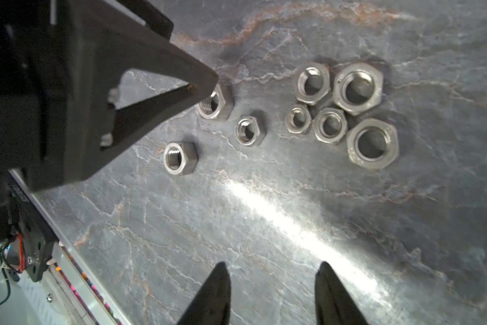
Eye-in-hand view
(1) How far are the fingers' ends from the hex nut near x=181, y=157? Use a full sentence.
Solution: The Euclidean distance from the gripper fingertips to the hex nut near x=181, y=157 is 4.7 inches.
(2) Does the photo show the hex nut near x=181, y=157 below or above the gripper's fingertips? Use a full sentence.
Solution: The hex nut near x=181, y=157 appears above the gripper's fingertips in the photo.
